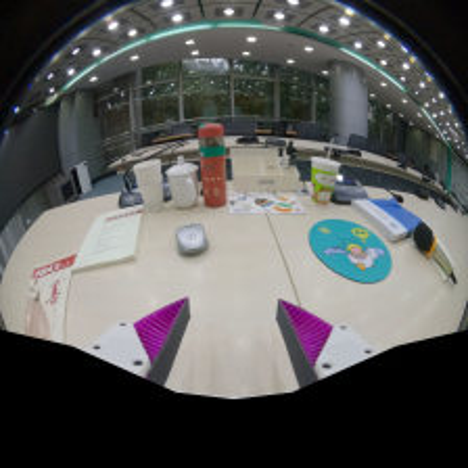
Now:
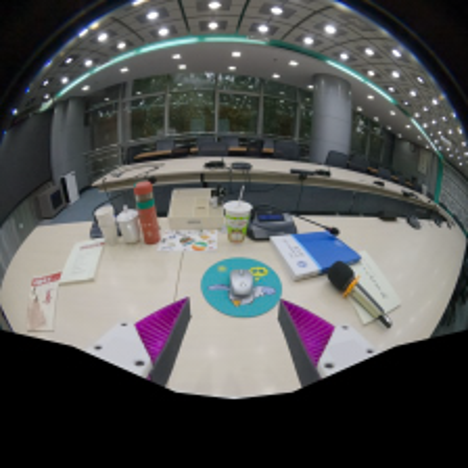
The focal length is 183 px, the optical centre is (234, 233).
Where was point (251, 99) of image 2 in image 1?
[264, 85]
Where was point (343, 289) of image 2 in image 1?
[427, 250]
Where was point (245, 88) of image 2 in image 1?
[258, 74]
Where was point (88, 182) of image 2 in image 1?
[101, 172]
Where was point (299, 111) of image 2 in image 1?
[314, 96]
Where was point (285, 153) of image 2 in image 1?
[308, 135]
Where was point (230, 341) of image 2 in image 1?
[375, 312]
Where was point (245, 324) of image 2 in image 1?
[379, 290]
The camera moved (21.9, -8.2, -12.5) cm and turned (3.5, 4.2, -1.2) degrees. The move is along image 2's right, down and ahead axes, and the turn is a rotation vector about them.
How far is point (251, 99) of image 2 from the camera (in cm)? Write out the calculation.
In image 1: (264, 85)
Lens distortion: too large to triangulate
Depth: about 427.2 cm
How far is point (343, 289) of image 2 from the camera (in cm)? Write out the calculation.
In image 1: (427, 250)
Lens distortion: too large to triangulate
Depth: about 42.3 cm
